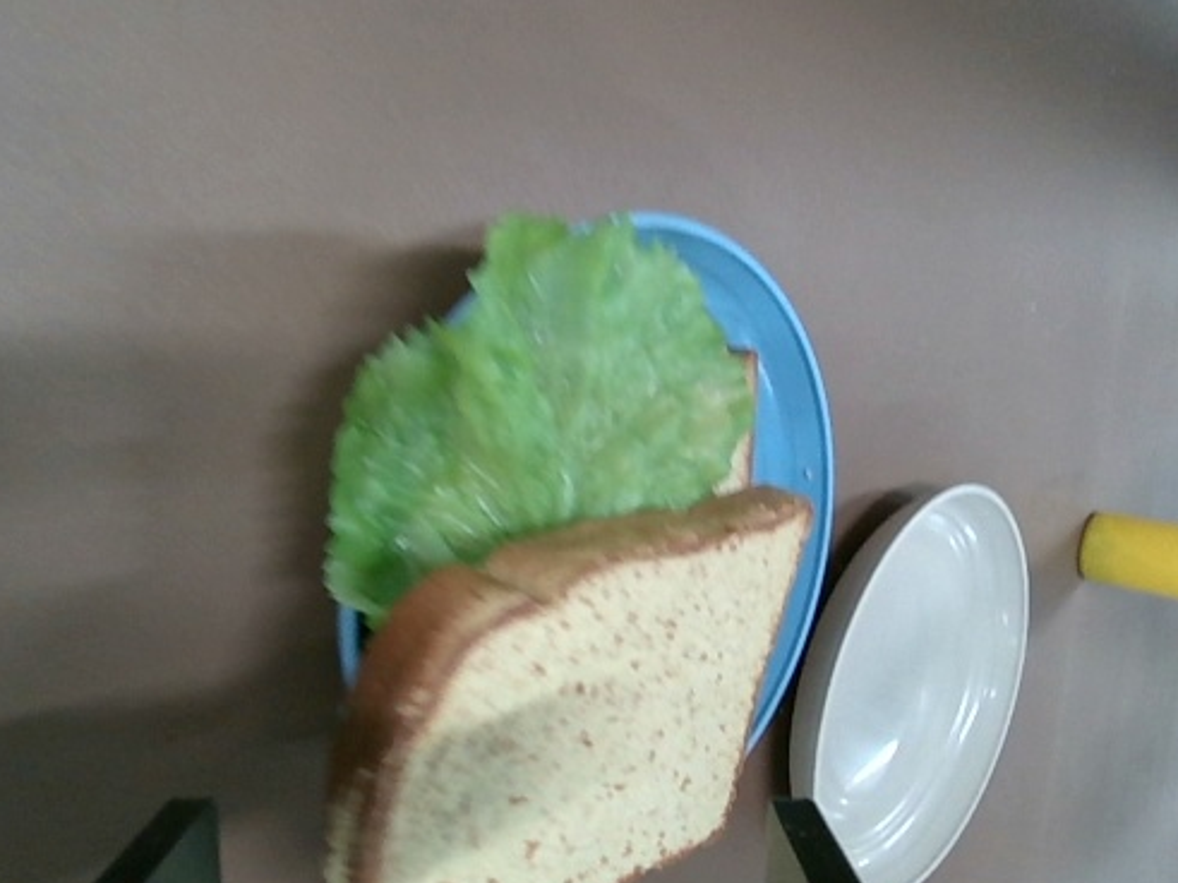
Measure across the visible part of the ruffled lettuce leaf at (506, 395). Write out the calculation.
Real size ~ 9.7 cm
Edge pixels: (334, 463), (710, 317)
Apparent size = sqrt((710 - 334)**2 + (463 - 317)**2) = 403 px
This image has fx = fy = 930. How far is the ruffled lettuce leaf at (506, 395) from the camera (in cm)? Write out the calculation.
Distance = focal length * real size / apparent size = 930 * 9.7 / 403 = 22.4 cm
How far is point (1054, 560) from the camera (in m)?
0.60
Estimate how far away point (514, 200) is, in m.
0.26
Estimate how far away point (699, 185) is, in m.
0.31
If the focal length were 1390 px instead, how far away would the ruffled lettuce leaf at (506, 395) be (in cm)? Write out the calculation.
Distance = focal length * real size / apparent size = 1390 * 9.7 / 403 = 33.5 cm
